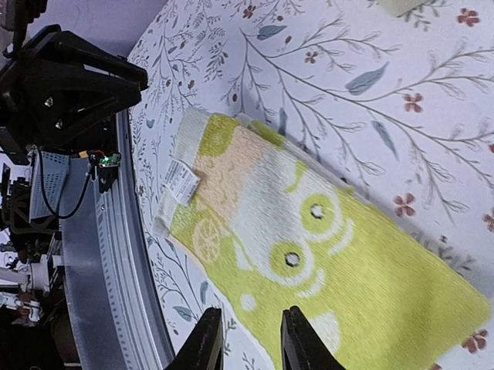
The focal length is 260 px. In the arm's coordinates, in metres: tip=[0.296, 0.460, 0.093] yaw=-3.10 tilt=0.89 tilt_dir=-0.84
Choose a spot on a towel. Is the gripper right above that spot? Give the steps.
Towel: at (309, 232)
Spot straight below the gripper: (321, 287)
Error right in the picture ≈ -0.008 m
Error up in the picture ≈ 0.033 m
Picture right, in the arm's axes = (cos(yaw), sin(yaw)) = (cos(-3.10), sin(-3.10)) = (-0.999, -0.042)
Picture up, in the arm's axes = (-sin(yaw), cos(yaw)) = (0.042, -0.999)
Move = error right × picture right + error up × picture up = -0.008 × (-0.999, -0.042) + 0.033 × (0.042, -0.999) = (0.009, -0.033) m
Goal = tip + move = (0.296, 0.460) + (0.009, -0.033) = (0.305, 0.427) m
Length of the move = √(0.009² + (-0.033)²) = 0.034 m
Lined up (within 0.02 m)? 0.034 ≥ 0.02, so no
